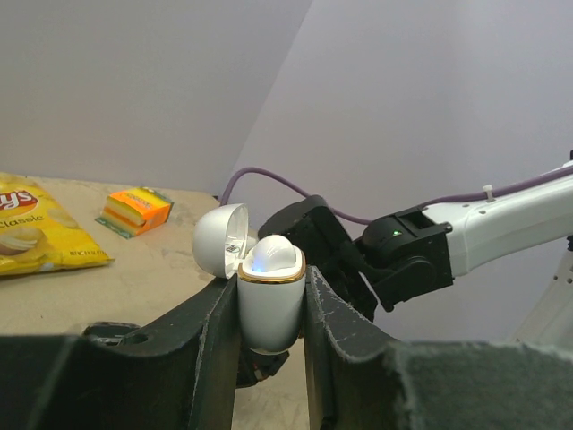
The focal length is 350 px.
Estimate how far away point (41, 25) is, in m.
0.516
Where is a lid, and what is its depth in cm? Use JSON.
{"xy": [221, 230], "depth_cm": 10.9}
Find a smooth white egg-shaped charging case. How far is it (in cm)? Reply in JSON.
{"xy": [271, 270], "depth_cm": 11.0}
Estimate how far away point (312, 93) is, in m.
0.882
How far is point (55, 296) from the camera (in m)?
0.408
